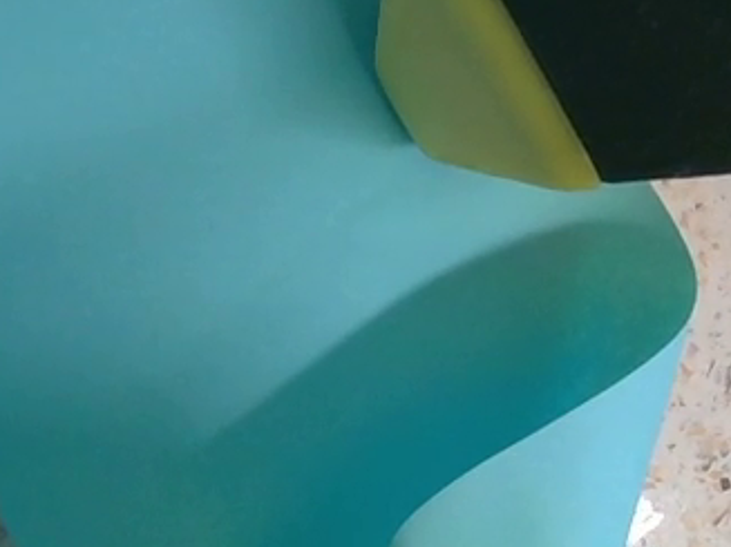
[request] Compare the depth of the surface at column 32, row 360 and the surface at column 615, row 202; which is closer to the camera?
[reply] surface at column 32, row 360
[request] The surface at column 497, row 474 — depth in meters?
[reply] 0.114
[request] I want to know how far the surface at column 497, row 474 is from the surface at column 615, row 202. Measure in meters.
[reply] 0.045
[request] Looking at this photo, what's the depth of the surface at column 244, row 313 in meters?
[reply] 0.110
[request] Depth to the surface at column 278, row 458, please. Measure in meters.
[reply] 0.112
